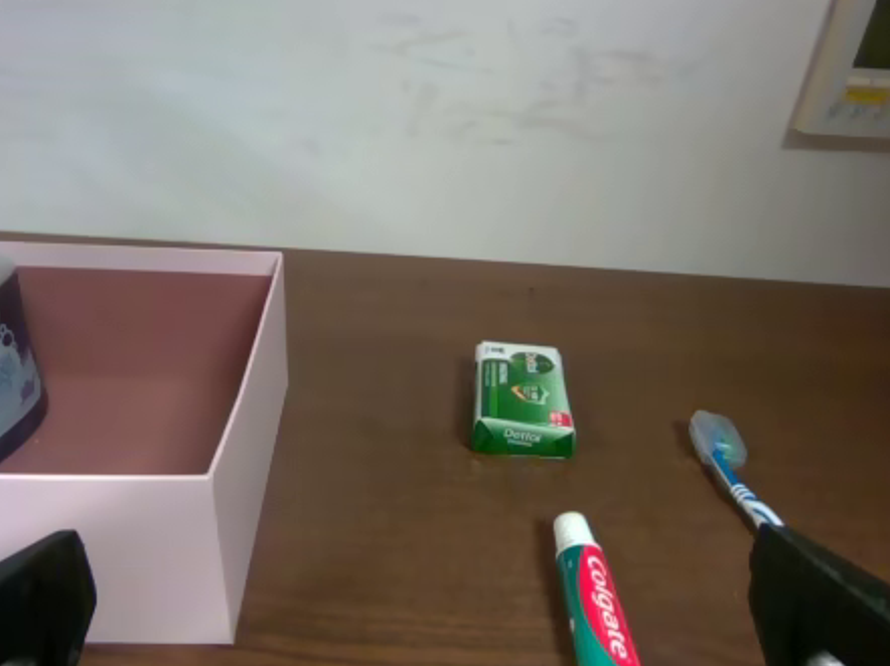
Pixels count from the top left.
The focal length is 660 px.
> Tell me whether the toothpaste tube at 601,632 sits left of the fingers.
no
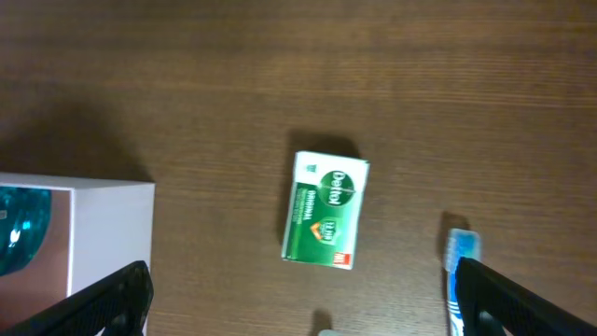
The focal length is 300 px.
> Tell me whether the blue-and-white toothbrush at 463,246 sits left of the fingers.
no
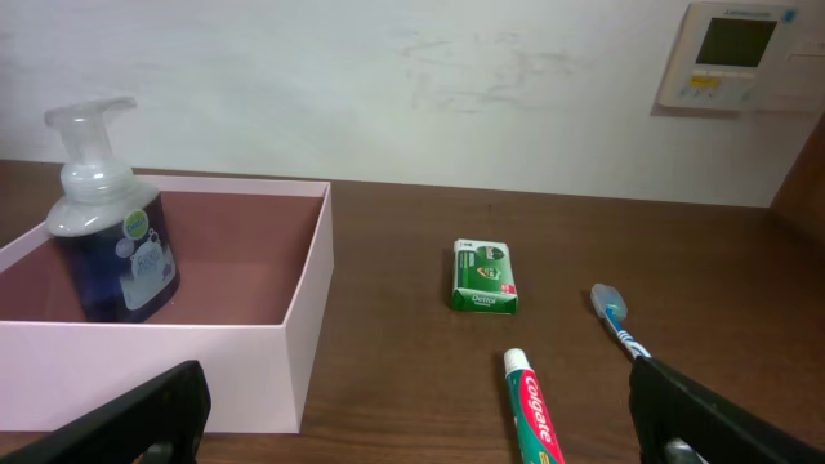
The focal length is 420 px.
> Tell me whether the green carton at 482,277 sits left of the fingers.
no
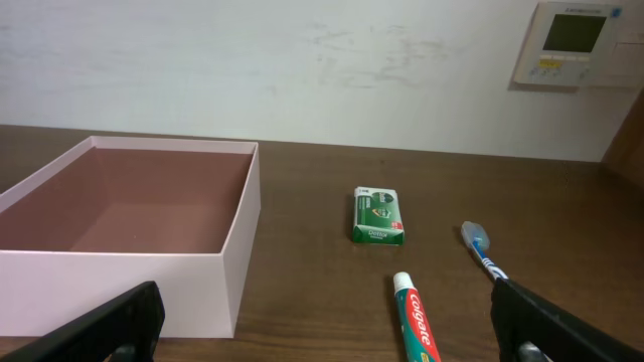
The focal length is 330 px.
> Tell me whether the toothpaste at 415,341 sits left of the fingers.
no
